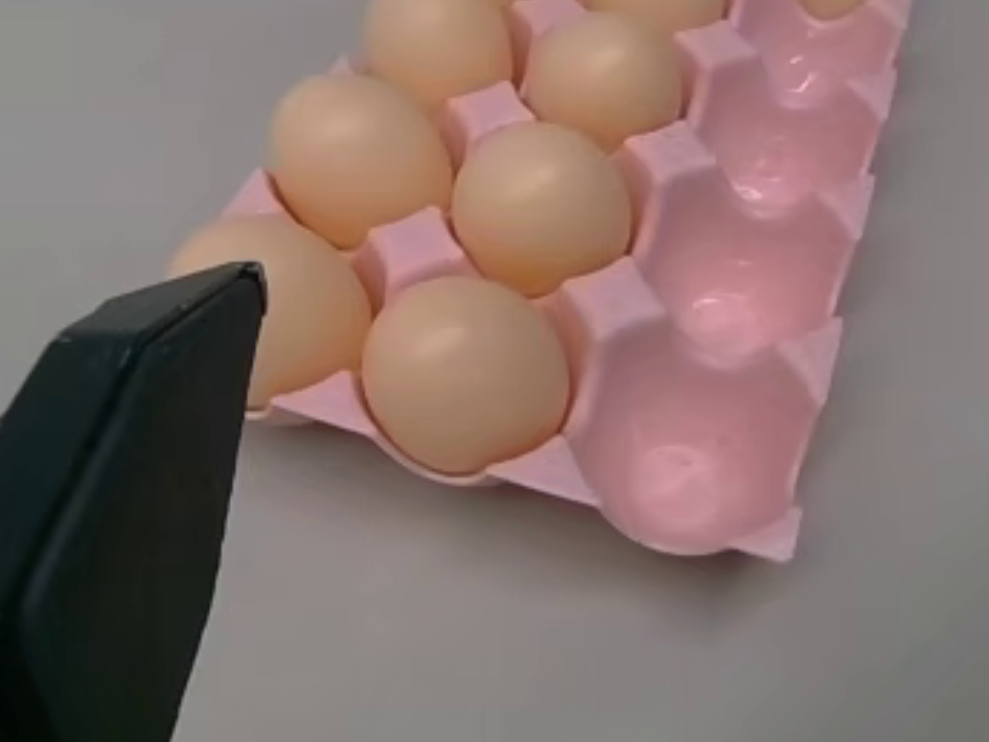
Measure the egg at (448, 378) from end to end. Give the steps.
Actual span ≈ 3.8 cm
Edge pixels: (375, 416), (550, 328)
Span in the image = √((550 - 375)² + (416 - 328)²) = 196 px
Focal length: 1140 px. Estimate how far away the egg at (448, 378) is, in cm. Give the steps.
Distance = focal length · actual span / span in the image = 1140 · 3.8 / 196 = 22.1 cm
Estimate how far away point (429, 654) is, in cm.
20.2
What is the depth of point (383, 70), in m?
0.281
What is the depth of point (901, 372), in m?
0.250
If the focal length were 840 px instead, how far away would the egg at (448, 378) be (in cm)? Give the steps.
Distance = focal length · actual span / span in the image = 840 · 3.8 / 196 = 16.3 cm
